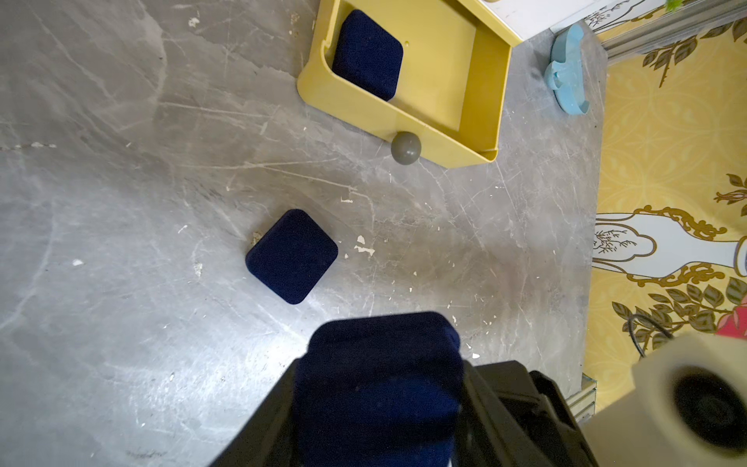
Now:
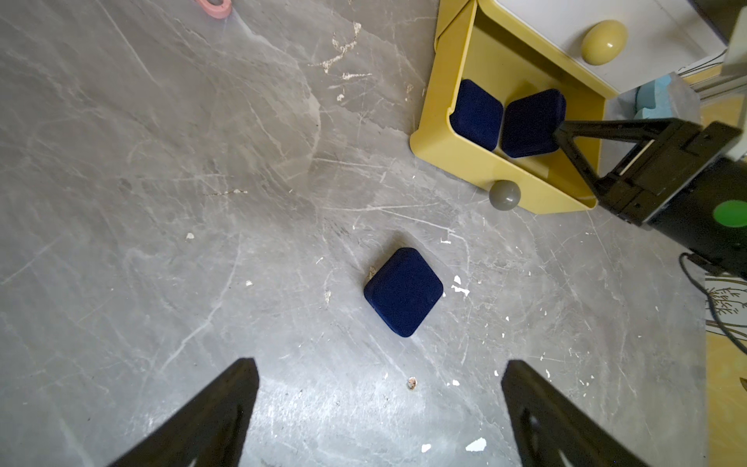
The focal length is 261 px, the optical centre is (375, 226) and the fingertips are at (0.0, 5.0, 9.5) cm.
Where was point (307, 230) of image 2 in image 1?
[160, 193]
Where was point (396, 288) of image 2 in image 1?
[281, 254]
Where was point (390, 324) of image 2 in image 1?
[277, 292]
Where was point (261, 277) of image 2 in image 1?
[95, 254]
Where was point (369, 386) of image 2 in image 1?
[260, 356]
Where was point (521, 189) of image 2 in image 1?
[422, 141]
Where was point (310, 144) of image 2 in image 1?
[152, 83]
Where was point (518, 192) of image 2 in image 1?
[418, 144]
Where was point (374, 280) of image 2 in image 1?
[256, 248]
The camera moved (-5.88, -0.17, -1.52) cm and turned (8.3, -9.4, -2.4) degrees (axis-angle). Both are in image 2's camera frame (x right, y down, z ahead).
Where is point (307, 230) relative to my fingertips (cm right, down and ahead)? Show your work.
Same point in image 1: (160, 193)
Lens distortion: small
Corrected for the turn = (160, 193) rotated by (-8.3, 9.4, 2.4) degrees = (226, 225)
Disparity in x = 226 - 307 = -81 px
Pixels from centre = 226 - 375 = -149 px
Depth = (focal length * move right - pixels from centre * move ahead) / disparity = (261 * (-5.88) - (-149) * (-1.52)) / (-81) = (-1534.68 - 226.48) / (-81) = -1761.16 / (-81) = 21.7 cm
Right of the camera = (x - centre x) * depth / focal length = (307 - 375) * 21.7 / 261 = -5.7 cm
Down from the camera = (y - centre y) * depth / focal length = (230 - 226) * 21.7 / 261 = 0.3 cm
Offset = (right, down, depth) - fingertips = (-5.7, 0.3, 21.7) - (0.0, 5.0, 9.5) = (-5.7, -4.7, 12.2) cm
Would the fingertips close on that exact spot? no
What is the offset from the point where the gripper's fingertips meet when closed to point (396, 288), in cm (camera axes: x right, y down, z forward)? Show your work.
Same point in image 1: (281, 254)
Lens distortion: small
Corrected for the turn = (281, 254) rotated by (-8.3, 9.4, 2.4) degrees = (324, 288)
Disparity in x = 324 - 396 = -72 px
Pixels from centre = 324 - 375 = -51 px
Depth = (focal length * move right - pixels from centre * move ahead) / disparity = (261 * (-5.88) - (-51) * (-1.52)) / (-72) = (-1534.68 - 77.52) / (-72) = -1612.2 / (-72) = 22.4 cm
Right of the camera: about 1.8 cm
Down from the camera: about 5.0 cm
Offset = (right, down, depth) - fingertips = (1.8, 5.0, 22.4) - (0.0, 5.0, 9.5) = (1.8, 0.0, 12.9) cm
Would the fingertips close on that exact spot? no
